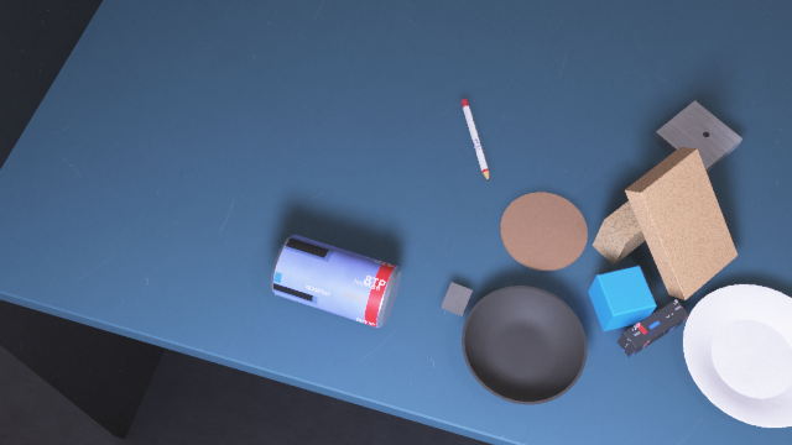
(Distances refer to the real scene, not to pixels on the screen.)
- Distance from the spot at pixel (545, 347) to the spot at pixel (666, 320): 125 mm
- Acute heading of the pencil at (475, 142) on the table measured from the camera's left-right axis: 78 deg
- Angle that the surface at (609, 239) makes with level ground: 90 deg
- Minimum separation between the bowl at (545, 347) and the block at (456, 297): 16 mm
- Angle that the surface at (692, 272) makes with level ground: 44 deg
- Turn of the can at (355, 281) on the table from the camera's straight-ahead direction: 71 deg
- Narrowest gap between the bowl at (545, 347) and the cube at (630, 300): 29 mm
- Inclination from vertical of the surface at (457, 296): 90 deg
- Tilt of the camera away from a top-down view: 28 deg
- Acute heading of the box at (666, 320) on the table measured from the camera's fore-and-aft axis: 59 deg
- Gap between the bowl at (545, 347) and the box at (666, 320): 39 mm
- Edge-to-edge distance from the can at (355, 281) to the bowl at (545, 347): 78 mm
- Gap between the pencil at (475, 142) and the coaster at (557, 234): 37 mm
